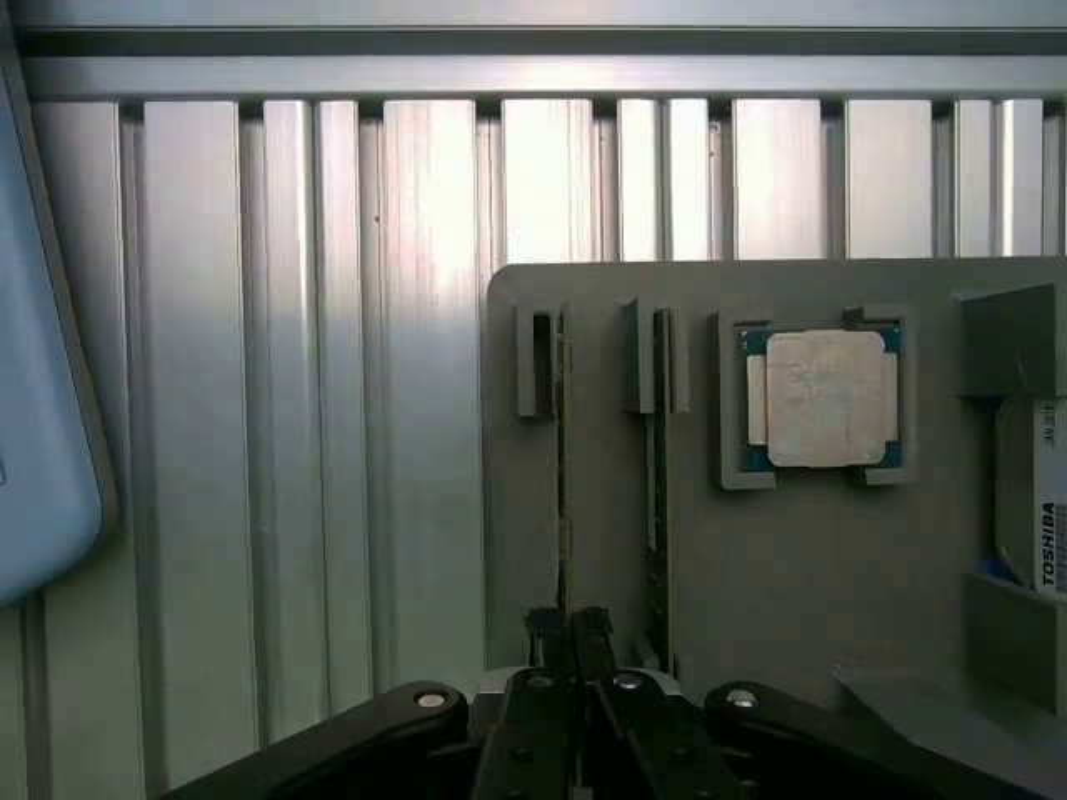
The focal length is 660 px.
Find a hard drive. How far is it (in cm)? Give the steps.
Pixel: (1047, 500)
Edge pixels: (1030, 400), (1030, 585)
Size in pixels = 585 - 400 = 185 px
Physical size: about 5.8 cm
Distance = focal length * physical size / size in pixels = 660 * 5.8 / 185 = 20.7 cm
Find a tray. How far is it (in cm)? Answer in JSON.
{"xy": [801, 584], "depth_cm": 22.1}
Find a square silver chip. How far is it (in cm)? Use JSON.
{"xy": [821, 397], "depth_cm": 20.6}
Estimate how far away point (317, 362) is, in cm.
22.4
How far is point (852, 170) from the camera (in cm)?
22.7
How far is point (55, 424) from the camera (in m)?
0.187
